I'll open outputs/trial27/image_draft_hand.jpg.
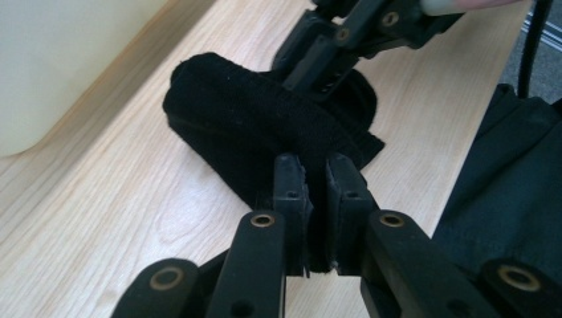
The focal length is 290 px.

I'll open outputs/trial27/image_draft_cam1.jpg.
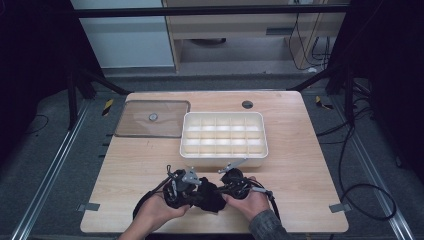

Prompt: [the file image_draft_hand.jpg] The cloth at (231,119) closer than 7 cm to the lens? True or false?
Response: false

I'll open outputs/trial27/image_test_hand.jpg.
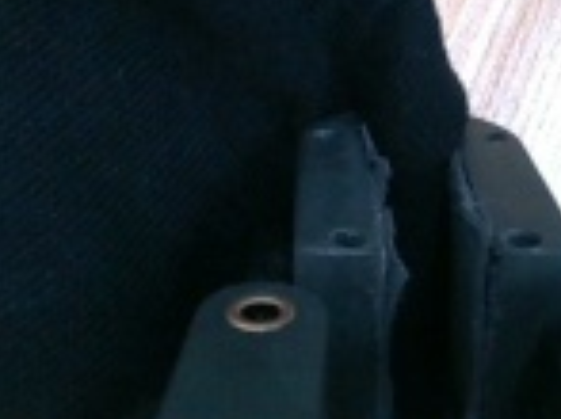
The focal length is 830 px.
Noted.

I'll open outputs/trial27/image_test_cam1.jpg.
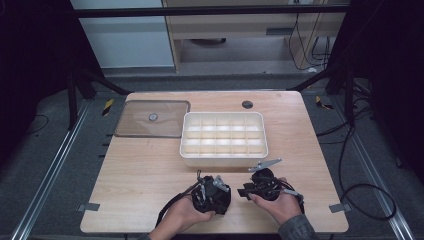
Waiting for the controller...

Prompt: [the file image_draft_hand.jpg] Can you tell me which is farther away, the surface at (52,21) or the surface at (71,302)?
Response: the surface at (71,302)

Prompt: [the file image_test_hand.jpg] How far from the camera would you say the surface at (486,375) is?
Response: 7.8 cm

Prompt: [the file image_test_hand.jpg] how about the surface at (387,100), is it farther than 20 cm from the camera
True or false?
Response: false

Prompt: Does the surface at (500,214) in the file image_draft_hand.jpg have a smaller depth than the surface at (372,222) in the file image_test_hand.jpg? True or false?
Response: false

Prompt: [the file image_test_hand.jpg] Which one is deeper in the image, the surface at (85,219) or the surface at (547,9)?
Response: the surface at (547,9)

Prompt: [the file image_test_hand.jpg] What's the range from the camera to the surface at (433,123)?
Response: 9.2 cm

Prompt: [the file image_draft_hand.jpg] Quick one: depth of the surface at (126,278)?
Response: 14.7 cm

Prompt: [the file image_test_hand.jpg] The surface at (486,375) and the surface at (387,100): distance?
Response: 3.2 cm

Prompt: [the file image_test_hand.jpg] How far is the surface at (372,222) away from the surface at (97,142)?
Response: 2.7 cm

